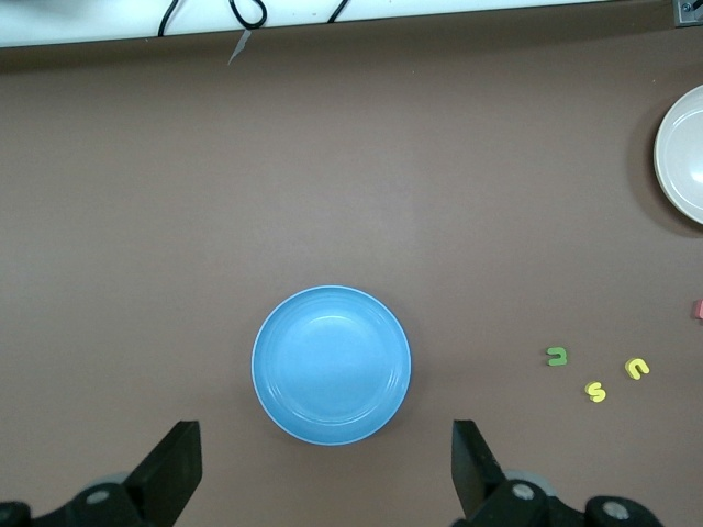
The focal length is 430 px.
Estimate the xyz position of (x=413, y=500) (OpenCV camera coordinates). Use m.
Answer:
(0.076, 0.300, 0.546)

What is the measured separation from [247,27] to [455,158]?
1.105ft

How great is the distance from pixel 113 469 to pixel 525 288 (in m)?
0.587

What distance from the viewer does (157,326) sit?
1.825 feet

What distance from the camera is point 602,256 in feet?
1.859

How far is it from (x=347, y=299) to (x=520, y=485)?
0.446m

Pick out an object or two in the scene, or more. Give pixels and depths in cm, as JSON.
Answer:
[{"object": "blue plate", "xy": [330, 363], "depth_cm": 54.8}]

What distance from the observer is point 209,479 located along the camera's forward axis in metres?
0.546

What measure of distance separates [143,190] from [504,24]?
544 millimetres

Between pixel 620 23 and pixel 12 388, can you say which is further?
pixel 620 23

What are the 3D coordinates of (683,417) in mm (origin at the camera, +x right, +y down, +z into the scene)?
(432, 197, 555)

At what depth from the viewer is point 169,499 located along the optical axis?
125 millimetres

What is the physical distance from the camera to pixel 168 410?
1.805 feet

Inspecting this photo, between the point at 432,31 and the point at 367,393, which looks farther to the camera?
the point at 432,31

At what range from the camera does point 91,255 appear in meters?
0.561

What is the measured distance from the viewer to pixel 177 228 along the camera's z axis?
0.564 m

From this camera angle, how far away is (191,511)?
543 millimetres
